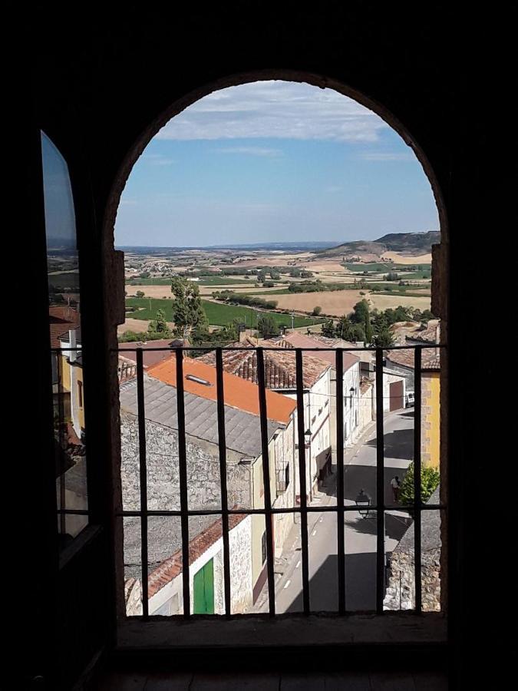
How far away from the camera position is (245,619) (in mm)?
2975

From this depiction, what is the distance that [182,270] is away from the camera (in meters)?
35.1

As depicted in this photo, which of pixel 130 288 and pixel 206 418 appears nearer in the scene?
pixel 206 418

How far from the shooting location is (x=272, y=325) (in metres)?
27.7

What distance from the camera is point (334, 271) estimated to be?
36.2m

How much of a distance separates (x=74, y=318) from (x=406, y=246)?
32465 mm

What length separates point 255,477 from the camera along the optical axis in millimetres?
9805

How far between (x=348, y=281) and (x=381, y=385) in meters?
31.6

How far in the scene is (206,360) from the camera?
59.1ft

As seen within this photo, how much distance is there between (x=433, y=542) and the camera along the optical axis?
22.9ft

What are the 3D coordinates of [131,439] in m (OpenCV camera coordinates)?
(-1.81, 1.33, 10.16)

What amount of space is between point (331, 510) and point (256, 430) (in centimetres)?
737

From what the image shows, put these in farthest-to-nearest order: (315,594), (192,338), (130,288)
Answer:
(130,288) > (192,338) > (315,594)

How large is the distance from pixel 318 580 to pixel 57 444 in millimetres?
12248

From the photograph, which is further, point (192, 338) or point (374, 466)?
point (192, 338)

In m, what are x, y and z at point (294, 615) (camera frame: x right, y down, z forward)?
(0.15, 1.12, 2.98)

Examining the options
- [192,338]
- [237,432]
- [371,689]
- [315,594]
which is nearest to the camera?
[371,689]

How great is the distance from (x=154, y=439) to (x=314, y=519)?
379 inches

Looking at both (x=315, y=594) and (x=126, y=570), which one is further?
(x=315, y=594)

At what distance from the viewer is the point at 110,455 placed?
2.79m

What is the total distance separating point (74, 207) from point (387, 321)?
2514 centimetres

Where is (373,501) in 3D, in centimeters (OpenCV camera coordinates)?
(268, 366, 1681)

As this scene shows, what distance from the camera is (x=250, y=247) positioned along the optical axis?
45312 mm
